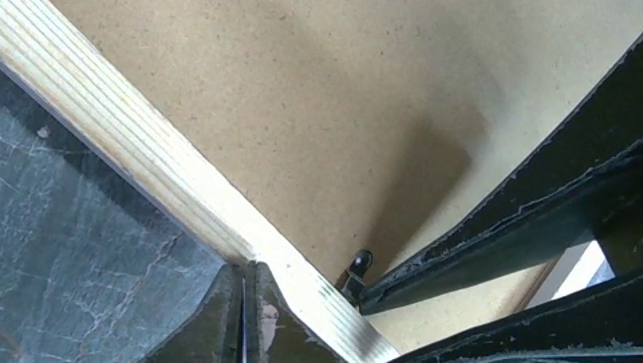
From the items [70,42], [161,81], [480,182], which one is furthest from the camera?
[480,182]

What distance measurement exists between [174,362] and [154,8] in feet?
0.268

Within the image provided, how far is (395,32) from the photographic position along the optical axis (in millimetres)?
171

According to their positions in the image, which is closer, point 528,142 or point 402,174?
point 402,174

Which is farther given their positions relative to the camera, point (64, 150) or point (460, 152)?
point (460, 152)

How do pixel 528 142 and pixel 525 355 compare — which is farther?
pixel 528 142

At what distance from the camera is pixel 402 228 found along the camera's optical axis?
190 millimetres

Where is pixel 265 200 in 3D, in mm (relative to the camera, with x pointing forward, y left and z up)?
(157, 15, -5)

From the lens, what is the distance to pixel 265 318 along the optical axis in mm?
101

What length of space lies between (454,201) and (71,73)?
0.133 metres

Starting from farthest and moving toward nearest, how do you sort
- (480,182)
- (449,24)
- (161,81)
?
(480,182)
(449,24)
(161,81)

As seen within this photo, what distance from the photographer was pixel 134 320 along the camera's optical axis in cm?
15.3

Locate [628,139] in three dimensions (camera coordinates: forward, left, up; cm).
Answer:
(13.7, -6.7, 0.9)

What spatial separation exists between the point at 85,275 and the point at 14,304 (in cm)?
1.8

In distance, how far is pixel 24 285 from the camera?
0.437 feet

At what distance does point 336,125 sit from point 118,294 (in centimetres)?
7.6

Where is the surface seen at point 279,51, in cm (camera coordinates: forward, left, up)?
(14.9, 1.1, 3.3)

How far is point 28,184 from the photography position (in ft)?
0.424

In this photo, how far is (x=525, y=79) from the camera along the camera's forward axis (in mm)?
210

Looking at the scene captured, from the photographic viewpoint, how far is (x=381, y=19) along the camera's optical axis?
0.548 feet

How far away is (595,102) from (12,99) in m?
0.134

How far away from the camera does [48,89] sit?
0.110 m
